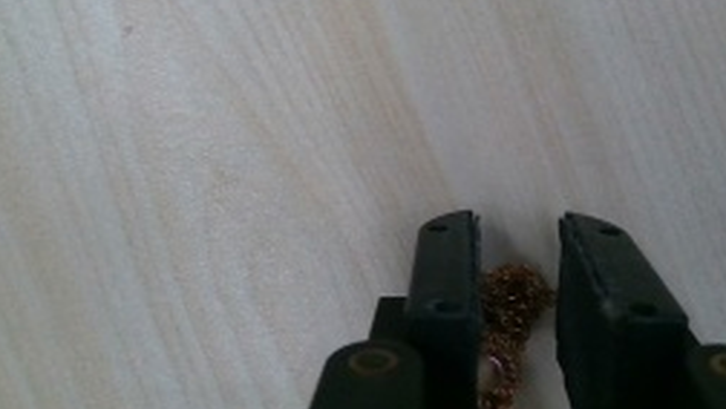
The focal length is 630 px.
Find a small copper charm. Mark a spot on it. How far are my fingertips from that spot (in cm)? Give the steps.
Where the fingertips would meet: at (503, 252), depth ≈ 11.2 cm
Small copper charm: at (517, 295), depth ≈ 11.2 cm
Ahead = object depth − fingertip depth = 11.2 − 11.2 = 0.0 cm
Right of the fingertips ≈ 0.2 cm
Down from the fingertips ≈ 0.8 cm
Distance = √(ahead² + right² + down²) = √(0.0² + 0.2² + 0.8²) = 0.8 cm
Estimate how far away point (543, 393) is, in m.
0.116
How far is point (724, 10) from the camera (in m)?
0.111
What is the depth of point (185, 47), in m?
0.109
